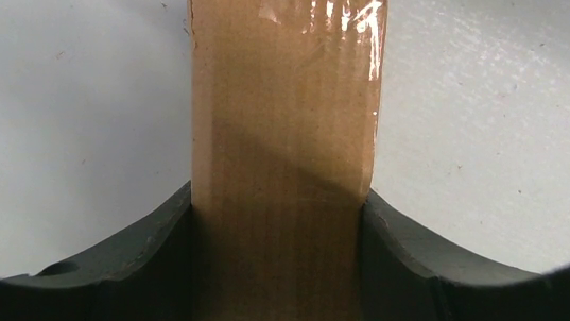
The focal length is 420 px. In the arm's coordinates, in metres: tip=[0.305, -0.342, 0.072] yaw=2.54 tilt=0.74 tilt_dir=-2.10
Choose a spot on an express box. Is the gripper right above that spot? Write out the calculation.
Express box: at (282, 191)
Going straight down, the gripper lands at: (278, 180)
Offset right in the image: about 0.005 m
Offset up in the image: about 0.006 m (measured parallel to the ground, though from here the point appears below the landing spot)
Image right, in the arm's axes = (cos(yaw), sin(yaw)) = (cos(2.54), sin(2.54)) = (-0.824, 0.566)
Image up, in the arm's axes = (-sin(yaw), cos(yaw)) = (-0.566, -0.824)
Move = offset right * image right + offset up * image up = 0.005 * (-0.824, 0.566) + 0.006 * (-0.566, -0.824) = (-0.008, -0.002) m
Target = tip + move = (0.305, -0.342) + (-0.008, -0.002) = (0.297, -0.344) m
Distance to move = sqrt((-0.008)^2 + (-0.002)^2) = 0.008 m
Lined up (within 0.02 m)? 0.008 < 0.02, so yes
